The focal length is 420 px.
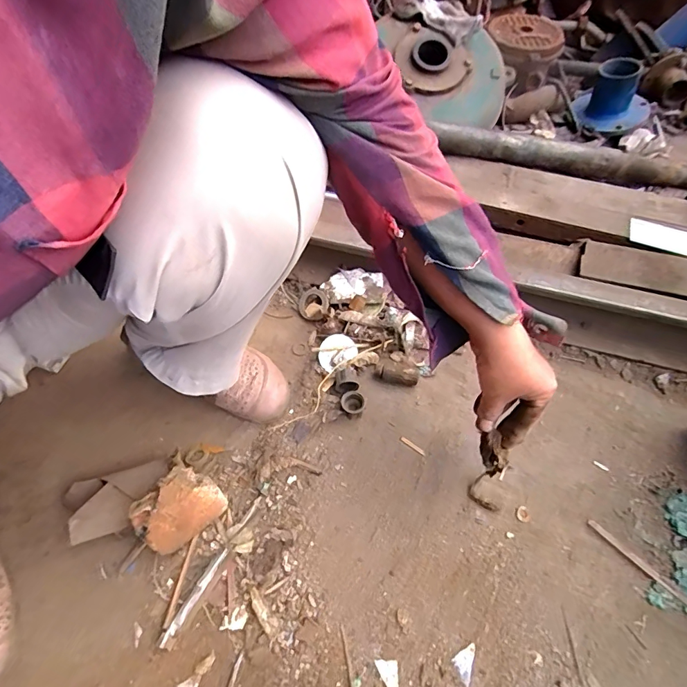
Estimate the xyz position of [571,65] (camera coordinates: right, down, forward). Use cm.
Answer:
(55.4, -67.5, 103.0)

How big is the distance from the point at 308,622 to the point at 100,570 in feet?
0.749

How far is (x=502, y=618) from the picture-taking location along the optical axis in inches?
17.31

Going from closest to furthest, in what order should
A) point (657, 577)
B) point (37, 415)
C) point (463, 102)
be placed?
point (657, 577) < point (37, 415) < point (463, 102)

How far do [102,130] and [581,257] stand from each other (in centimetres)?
68.5

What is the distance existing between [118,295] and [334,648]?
0.391 m

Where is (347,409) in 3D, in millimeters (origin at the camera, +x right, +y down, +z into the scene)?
(5, 87, 558)

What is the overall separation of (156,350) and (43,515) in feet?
0.778

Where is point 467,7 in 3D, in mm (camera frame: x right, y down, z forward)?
(270, -730, 921)

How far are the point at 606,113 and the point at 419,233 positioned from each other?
914 mm

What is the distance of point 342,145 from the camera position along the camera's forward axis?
0.278m

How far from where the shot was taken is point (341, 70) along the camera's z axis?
0.240 metres

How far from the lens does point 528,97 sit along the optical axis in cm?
90.8

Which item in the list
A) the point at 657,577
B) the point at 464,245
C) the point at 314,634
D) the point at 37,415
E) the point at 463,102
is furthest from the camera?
the point at 463,102

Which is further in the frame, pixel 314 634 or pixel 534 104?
pixel 534 104

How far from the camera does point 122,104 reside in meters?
0.167

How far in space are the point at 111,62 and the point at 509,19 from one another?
1149mm

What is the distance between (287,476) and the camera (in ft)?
1.659

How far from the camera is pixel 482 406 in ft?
1.388

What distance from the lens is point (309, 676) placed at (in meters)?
0.404

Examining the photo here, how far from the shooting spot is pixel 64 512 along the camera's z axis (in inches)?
19.09

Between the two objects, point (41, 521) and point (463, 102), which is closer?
point (41, 521)

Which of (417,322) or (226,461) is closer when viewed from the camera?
(226,461)
